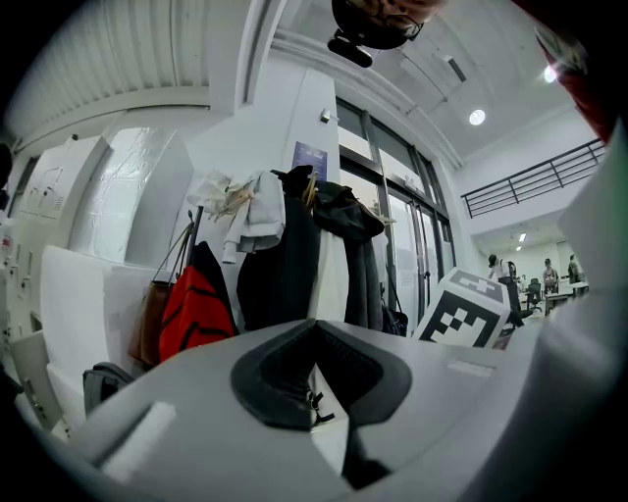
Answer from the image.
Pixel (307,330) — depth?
3.8 in.
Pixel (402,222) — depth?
86.0 in.
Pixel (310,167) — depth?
28.1 in.
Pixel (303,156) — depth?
45.0 in.
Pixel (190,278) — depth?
17.1 in.
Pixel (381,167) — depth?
81.9 in.
